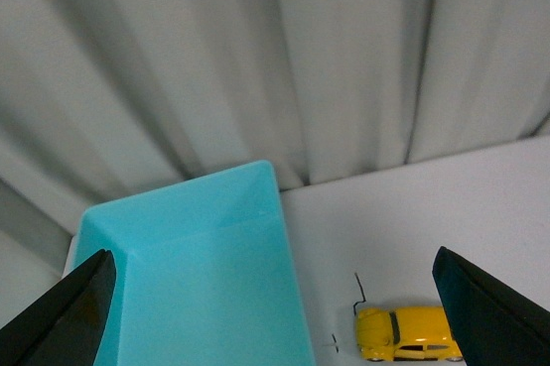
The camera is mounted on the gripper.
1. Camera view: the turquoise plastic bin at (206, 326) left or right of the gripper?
Left
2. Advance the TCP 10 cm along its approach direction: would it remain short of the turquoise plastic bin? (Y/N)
Y
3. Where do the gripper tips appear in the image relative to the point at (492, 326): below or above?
Above
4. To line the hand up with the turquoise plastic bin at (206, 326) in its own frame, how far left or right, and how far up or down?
3.7 cm left and 31.1 cm down
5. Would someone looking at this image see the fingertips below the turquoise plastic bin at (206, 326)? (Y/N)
N
